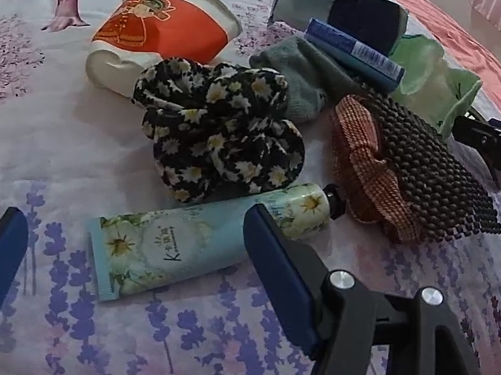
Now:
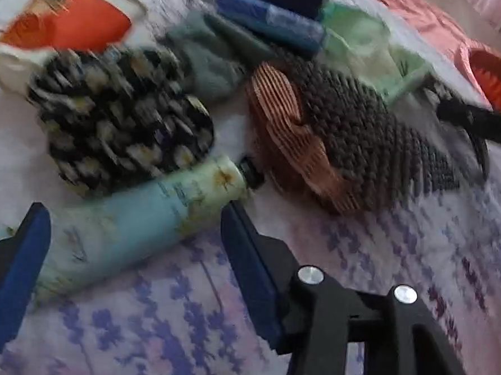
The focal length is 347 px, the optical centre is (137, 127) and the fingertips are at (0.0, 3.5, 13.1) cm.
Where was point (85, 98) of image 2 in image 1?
[200, 109]
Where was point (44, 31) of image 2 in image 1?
[146, 34]
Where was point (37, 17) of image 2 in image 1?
[139, 19]
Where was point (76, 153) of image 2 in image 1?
[180, 160]
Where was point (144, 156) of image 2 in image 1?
[249, 172]
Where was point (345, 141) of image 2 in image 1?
[414, 177]
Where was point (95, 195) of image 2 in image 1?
[193, 201]
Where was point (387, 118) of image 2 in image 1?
[449, 161]
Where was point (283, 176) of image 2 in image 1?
[357, 204]
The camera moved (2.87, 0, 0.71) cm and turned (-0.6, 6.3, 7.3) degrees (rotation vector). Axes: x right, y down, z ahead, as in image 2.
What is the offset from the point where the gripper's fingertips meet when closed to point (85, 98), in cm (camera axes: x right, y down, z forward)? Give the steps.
Match in image 1: (200, 109)
Lens distortion: small
Without the rotation = (200, 109) rotated by (0.6, -6.3, -7.3) degrees = (158, 100)
Parallax in x = 158 - 85 = 73 px
Pixels from centre = 158 - 137 = 21 px
Depth = (focal length * move right - pixels from centre * move ahead) / parallax = (347 * 2.87 - 21 * 0.71) / 73 = (995.89 - 14.91) / 73 = 980.98 / 73 = 13.4 cm
Right of the camera = (x - centre x) * depth / focal length = (85 - 137) * 13.4 / 347 = -2.0 cm
Down from the camera = (y - centre y) * depth / focal length = (98 - 127) * 13.4 / 347 = -1.1 cm
From the fingertips = (right, down, depth) - fingertips = (-2.0, -1.1, 13.4) - (0.0, 3.5, 13.1) = (-2.0, -4.6, 0.3) cm
Would closing now pinch that exact spot? no
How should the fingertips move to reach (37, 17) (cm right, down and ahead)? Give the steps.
Match in image 1: (139, 19)
Lens distortion: too large to triangulate
Estimated depth ~ 18.6 cm
Right of the camera ~ -5.7 cm
Down from the camera ~ -6.4 cm
From the fingertips = (right, down, depth) - fingertips = (-5.7, -6.4, 18.6) - (0.0, 3.5, 13.1) = (-5.7, -9.9, 5.5) cm
Would closing now pinch that exact spot? no
